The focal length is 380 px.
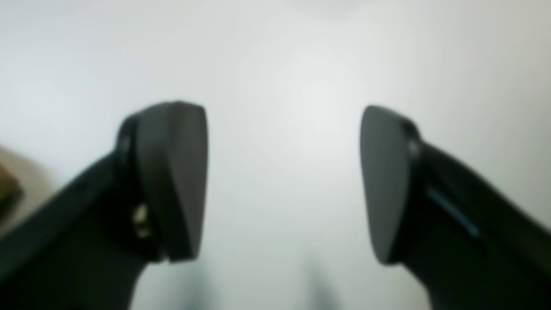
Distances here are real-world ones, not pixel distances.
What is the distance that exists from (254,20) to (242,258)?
0.14 m

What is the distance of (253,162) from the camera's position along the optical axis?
205 mm

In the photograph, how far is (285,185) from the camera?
202mm

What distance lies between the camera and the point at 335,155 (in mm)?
205

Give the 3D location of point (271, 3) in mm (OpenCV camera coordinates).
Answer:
(-2, -91, 229)

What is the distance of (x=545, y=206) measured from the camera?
0.636 ft

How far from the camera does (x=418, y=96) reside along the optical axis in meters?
0.21

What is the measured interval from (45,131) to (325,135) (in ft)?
0.51

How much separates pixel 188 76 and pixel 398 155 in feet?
0.53

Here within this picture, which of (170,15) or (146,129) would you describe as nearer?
(146,129)

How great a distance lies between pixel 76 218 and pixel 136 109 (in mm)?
157

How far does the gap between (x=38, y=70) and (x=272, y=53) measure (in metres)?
0.14

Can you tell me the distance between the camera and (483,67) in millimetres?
214

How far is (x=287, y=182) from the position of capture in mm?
203

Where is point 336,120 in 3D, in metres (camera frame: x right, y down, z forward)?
(0.034, -0.019, 0.209)

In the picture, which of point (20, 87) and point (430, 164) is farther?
point (20, 87)

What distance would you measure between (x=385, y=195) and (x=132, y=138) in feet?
0.20

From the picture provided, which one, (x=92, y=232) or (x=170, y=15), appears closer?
(x=92, y=232)

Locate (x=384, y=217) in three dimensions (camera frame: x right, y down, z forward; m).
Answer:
(0.027, 0.015, 0.093)

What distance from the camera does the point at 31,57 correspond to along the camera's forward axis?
0.741 ft

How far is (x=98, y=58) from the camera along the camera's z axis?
22.4 cm
